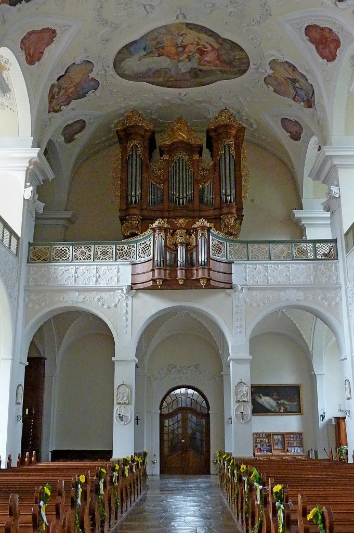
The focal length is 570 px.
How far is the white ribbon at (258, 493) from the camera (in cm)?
792.6
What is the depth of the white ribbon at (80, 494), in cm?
731.2
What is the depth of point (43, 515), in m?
6.141
